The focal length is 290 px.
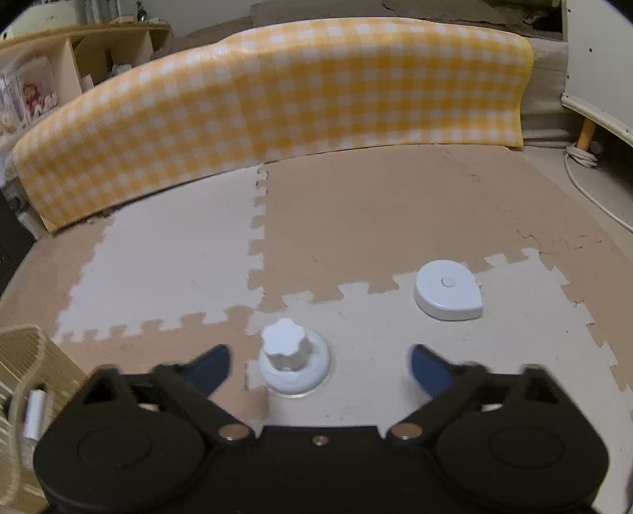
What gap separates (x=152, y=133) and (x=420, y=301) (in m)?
0.43

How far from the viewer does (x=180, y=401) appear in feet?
0.21

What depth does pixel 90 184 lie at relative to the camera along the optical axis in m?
0.39

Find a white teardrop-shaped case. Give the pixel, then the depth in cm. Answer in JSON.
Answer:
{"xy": [449, 291], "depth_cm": 20.9}

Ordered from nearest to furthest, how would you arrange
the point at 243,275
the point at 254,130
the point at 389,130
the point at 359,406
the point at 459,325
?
the point at 359,406 → the point at 459,325 → the point at 243,275 → the point at 254,130 → the point at 389,130

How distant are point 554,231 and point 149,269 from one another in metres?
0.48

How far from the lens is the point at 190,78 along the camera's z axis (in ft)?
1.00

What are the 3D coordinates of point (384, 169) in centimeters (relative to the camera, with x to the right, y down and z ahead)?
(8.6, -14.7, 38.9)

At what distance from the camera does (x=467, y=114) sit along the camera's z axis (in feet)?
1.34

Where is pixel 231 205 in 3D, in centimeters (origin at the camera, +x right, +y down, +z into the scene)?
(-12.2, -9.1, 37.2)

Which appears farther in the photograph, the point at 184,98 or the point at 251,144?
the point at 251,144

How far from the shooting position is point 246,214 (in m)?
0.35

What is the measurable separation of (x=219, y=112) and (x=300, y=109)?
0.387 feet

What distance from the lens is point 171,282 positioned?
283 mm

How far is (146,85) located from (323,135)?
0.935 feet

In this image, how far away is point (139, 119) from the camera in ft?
1.08

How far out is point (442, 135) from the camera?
0.43m

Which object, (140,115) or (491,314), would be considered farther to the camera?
(140,115)
